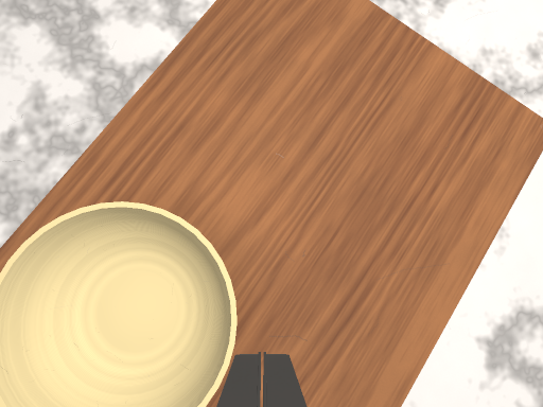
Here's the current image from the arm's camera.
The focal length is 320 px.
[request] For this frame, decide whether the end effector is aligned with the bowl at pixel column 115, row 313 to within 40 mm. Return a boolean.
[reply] False
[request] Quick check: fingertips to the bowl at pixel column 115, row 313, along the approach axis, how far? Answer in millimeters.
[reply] 109
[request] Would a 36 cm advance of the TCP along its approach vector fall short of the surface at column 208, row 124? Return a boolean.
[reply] False
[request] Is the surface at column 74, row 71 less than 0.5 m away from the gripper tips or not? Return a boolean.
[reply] True
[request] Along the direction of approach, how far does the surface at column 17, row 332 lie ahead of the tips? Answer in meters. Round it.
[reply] 0.08
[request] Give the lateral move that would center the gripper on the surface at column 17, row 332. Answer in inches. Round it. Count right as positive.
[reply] -5
